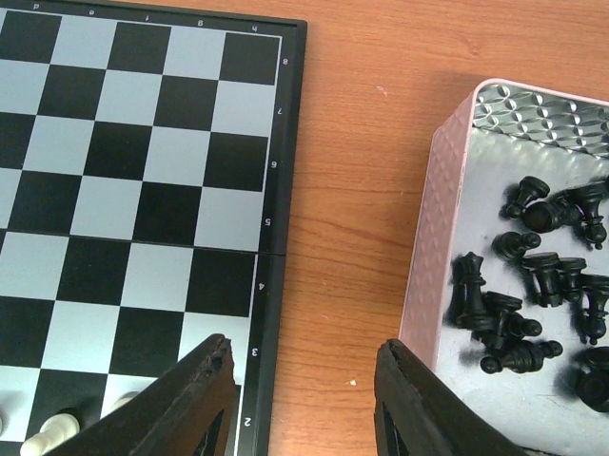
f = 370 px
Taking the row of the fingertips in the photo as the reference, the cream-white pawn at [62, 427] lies below it.
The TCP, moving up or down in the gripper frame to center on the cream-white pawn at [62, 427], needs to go 3.1 inches down.
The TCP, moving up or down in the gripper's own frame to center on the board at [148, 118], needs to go 1.2 inches up.
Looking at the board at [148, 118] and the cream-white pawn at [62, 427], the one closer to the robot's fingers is the cream-white pawn.
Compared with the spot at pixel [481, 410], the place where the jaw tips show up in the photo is higher.
